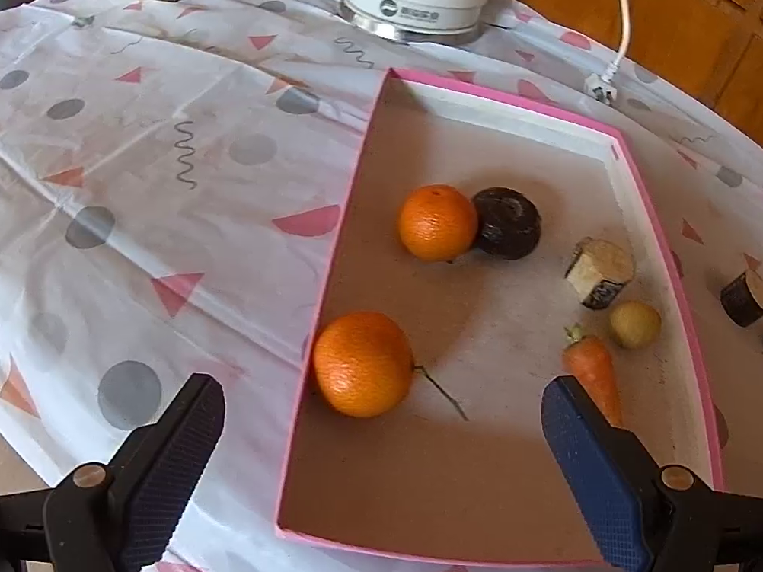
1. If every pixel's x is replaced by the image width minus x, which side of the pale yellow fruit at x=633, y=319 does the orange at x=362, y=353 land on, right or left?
right
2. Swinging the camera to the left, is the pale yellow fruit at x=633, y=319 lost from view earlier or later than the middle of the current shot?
earlier
